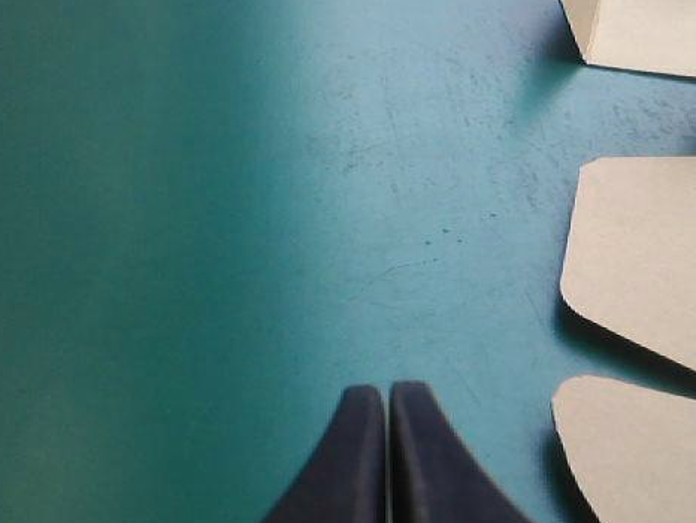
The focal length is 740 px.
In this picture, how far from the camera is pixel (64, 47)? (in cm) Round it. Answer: 56 cm
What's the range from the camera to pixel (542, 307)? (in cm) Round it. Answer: 35 cm
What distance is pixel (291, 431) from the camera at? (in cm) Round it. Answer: 31 cm
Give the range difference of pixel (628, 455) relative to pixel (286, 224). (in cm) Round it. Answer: -11 cm
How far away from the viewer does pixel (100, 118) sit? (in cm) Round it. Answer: 49 cm
